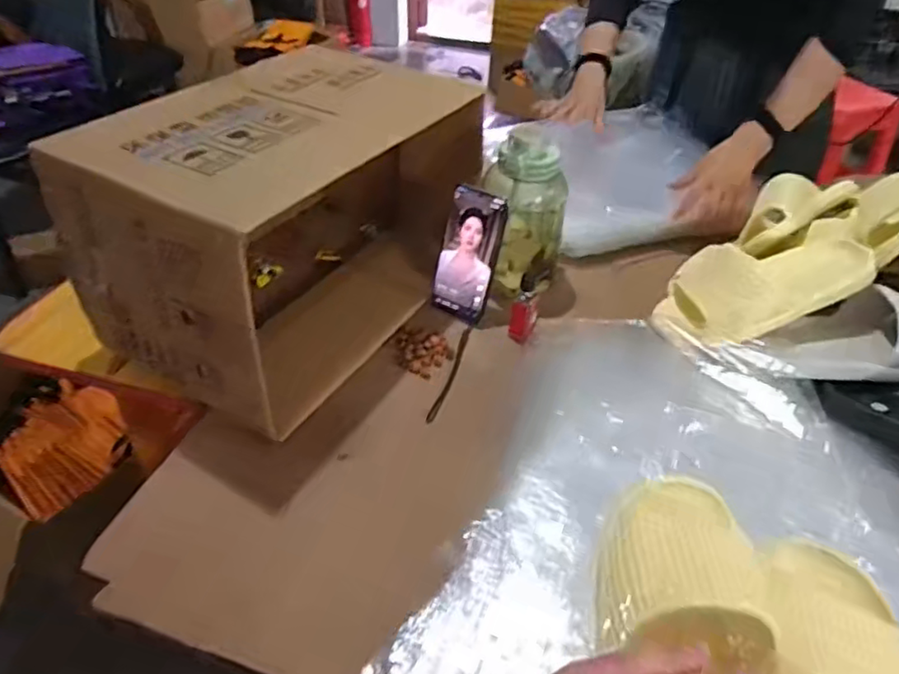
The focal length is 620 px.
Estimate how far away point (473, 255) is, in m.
0.740
